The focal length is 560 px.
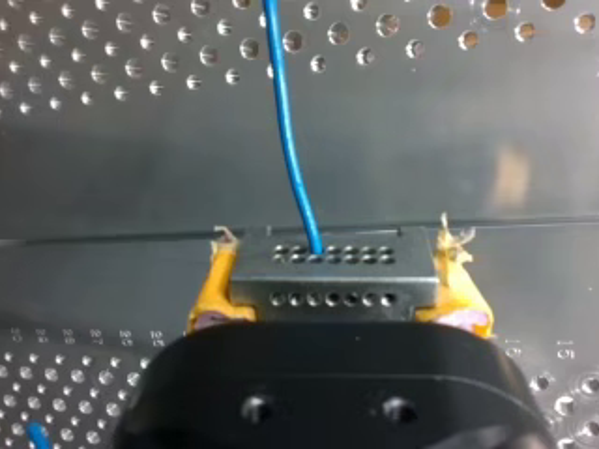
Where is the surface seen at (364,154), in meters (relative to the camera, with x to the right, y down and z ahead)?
(0.028, -0.031, 0.247)

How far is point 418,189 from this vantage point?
9.56 inches

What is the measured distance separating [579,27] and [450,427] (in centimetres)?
19.2

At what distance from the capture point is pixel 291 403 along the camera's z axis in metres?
0.074

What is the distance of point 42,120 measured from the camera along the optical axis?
0.299 meters

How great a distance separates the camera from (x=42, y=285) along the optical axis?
33.0cm

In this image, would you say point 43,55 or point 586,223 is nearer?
point 586,223

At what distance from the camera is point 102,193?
11.70 inches

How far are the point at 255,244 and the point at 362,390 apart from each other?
6.0cm

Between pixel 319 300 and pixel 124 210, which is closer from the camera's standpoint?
pixel 319 300

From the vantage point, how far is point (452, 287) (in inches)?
4.75

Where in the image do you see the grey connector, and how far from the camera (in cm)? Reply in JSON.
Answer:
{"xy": [330, 281], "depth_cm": 11.4}

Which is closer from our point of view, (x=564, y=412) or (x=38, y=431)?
(x=564, y=412)

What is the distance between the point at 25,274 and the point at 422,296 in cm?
28.3

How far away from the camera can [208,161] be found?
269mm

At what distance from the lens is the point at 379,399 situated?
73 mm

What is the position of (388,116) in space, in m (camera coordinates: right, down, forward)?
(0.038, -0.046, 0.240)

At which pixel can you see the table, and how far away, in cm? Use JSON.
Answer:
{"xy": [77, 178], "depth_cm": 30.0}

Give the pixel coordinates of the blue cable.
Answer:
(289, 141)

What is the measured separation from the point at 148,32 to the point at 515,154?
0.171 m
